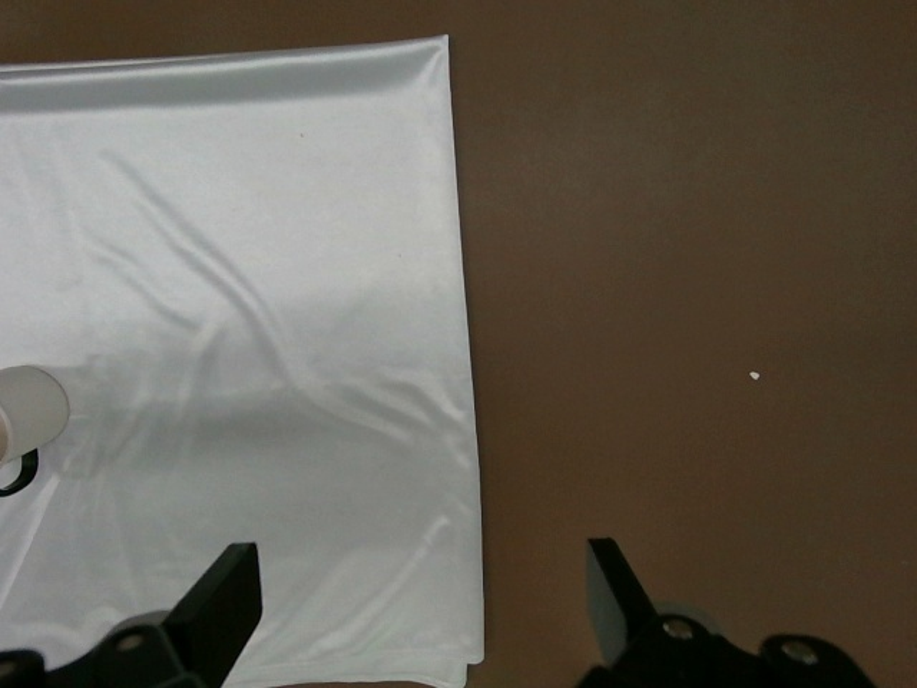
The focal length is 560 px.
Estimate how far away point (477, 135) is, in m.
0.542
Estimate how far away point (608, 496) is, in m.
0.615
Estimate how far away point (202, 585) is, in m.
0.124
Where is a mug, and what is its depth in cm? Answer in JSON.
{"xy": [33, 397], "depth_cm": 54.6}
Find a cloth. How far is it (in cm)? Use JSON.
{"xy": [231, 250], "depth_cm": 56.1}
